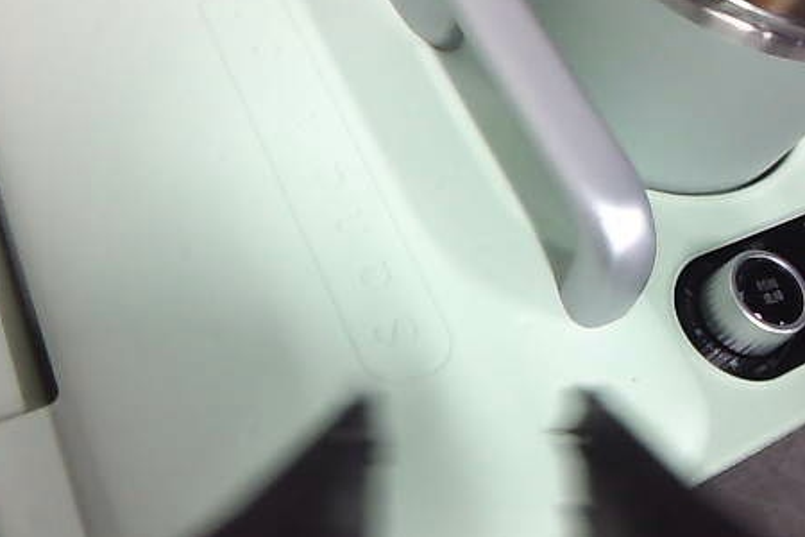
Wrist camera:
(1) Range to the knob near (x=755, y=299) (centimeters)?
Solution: 28.0 centimeters
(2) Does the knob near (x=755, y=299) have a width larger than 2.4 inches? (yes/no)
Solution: no
